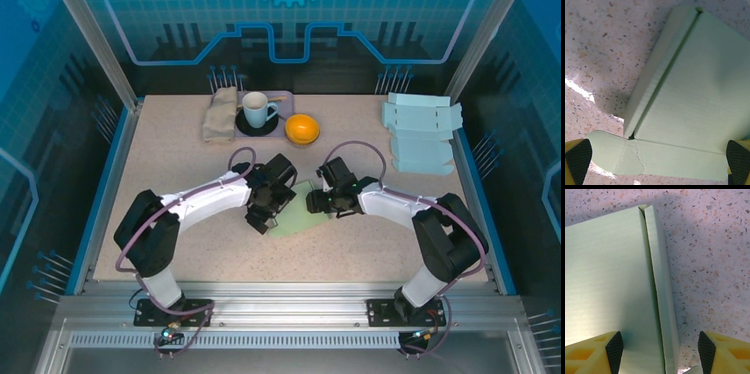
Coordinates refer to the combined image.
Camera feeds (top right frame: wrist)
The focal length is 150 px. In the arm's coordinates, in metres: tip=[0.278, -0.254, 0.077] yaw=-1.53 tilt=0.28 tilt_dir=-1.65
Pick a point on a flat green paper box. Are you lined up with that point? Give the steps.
Flat green paper box: pixel (706, 88)
Going straight down, the gripper lands at: (649, 119)
Offset right in the image ≈ 0.046 m
Offset up in the image ≈ 0.021 m
Image right, in the arm's axes = (cos(yaw), sin(yaw)) = (cos(-1.53), sin(-1.53)) = (0.041, -0.999)
Image up, in the arm's axes = (-sin(yaw), cos(yaw)) = (0.999, 0.041)
Move = offset right · image right + offset up · image up = 0.046 · (0.041, -0.999) + 0.021 · (0.999, 0.041) = (0.023, -0.045) m
New position = tip + move = (0.278, -0.254) + (0.023, -0.045) = (0.301, -0.299) m
Length of the move = √(0.023² + (-0.045)²) = 0.051 m
Lined up (within 0.02 m)? 0.051 ≥ 0.02, so no
